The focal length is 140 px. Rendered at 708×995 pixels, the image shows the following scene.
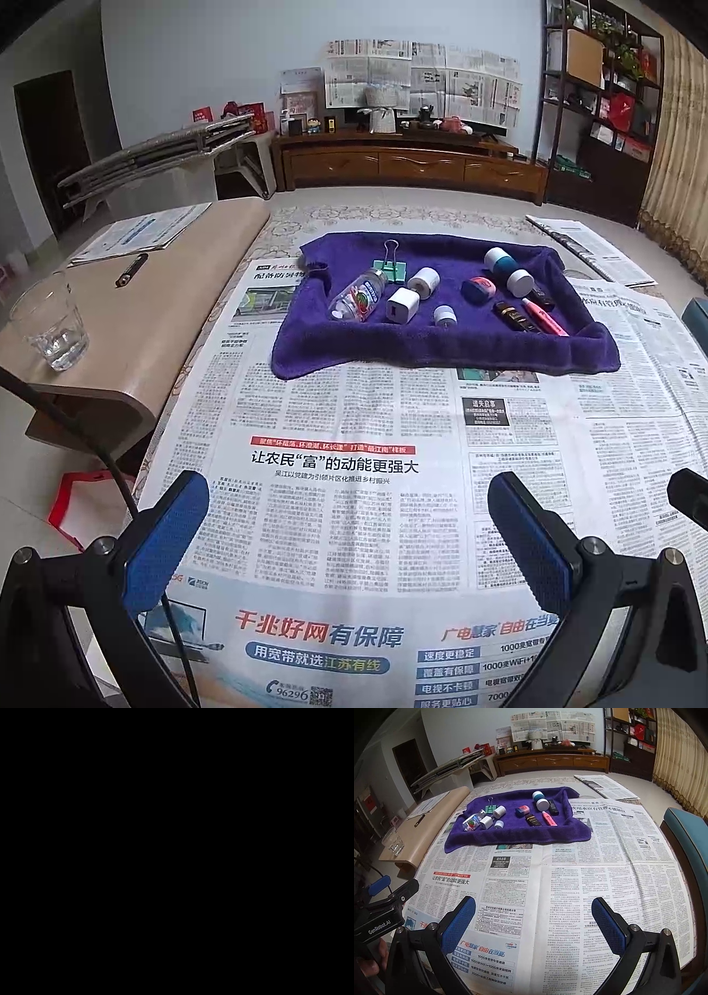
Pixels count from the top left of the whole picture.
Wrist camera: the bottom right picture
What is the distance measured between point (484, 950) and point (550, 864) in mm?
208

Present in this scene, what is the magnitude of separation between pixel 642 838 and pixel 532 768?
2086mm

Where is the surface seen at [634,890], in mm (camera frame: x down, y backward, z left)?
(62, -208, -196)

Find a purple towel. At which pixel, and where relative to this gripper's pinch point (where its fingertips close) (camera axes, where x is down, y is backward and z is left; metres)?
(513, 836), offset (-0.088, -0.178, 0.047)

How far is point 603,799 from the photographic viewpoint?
0.39 m

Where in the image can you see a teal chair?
(688, 840)

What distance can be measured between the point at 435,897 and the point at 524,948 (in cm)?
23.9

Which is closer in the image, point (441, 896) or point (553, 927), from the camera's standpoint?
point (553, 927)

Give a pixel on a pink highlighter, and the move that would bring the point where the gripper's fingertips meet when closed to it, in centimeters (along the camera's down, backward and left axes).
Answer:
(549, 818), offset (-14.0, -20.9, -3.9)

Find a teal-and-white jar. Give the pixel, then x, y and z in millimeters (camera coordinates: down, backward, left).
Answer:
(537, 796), at (-191, -382, -11)

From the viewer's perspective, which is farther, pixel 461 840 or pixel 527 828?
pixel 461 840

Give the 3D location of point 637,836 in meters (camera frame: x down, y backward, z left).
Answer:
(-0.060, -0.287, -0.282)

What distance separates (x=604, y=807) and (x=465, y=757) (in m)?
1.50

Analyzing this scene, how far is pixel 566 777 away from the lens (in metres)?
0.56

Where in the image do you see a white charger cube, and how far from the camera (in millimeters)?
(486, 822), 352 millimeters

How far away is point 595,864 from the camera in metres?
0.26

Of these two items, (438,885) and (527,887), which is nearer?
(527,887)

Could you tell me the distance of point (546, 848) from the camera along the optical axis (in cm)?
30.1

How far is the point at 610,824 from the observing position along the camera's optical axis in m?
0.32

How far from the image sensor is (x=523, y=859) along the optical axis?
0.29 m

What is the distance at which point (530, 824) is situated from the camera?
35.1 centimetres

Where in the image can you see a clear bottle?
(472, 822)

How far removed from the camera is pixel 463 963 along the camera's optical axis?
0.17 meters
